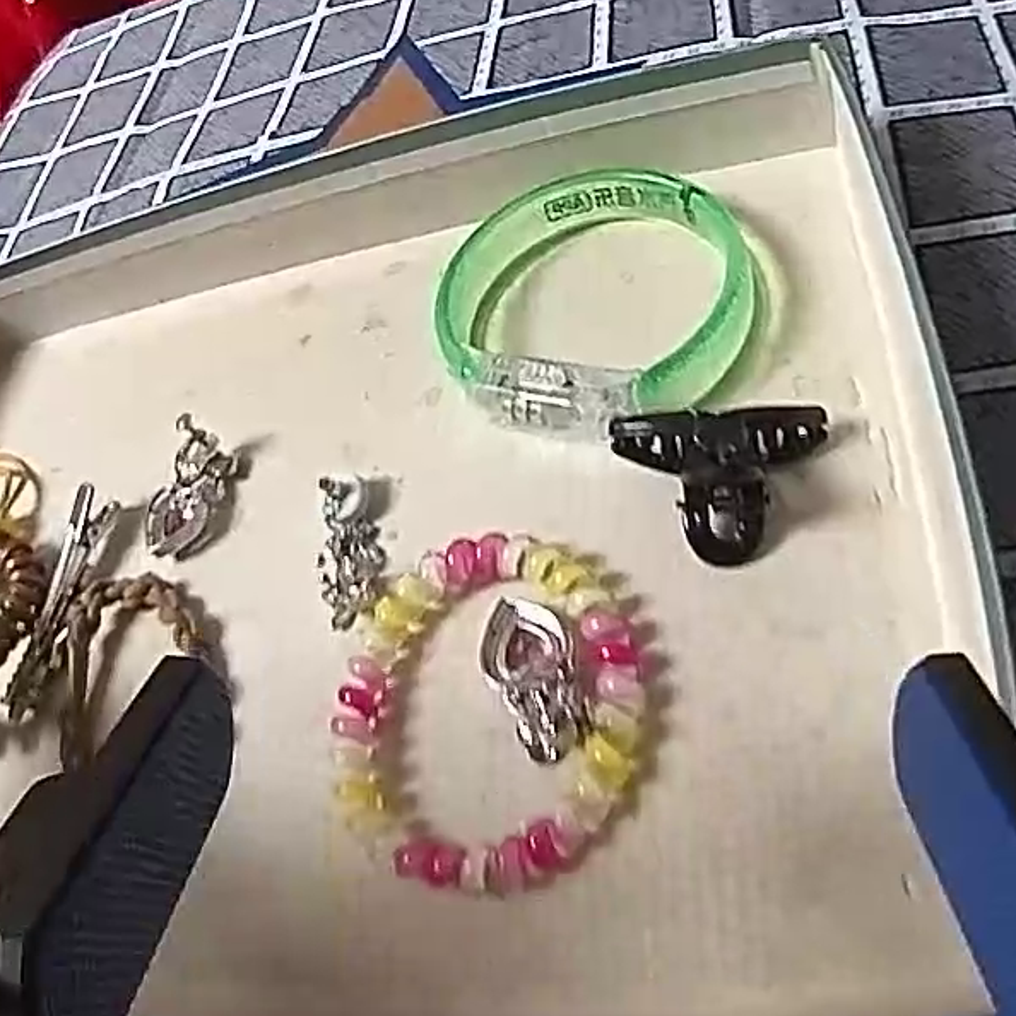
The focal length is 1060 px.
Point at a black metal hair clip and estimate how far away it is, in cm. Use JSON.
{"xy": [724, 455], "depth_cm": 20.2}
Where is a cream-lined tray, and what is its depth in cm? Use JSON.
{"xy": [762, 895], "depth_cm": 16.5}
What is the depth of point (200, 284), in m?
0.302
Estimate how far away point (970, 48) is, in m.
0.268
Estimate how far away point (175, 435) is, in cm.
27.2
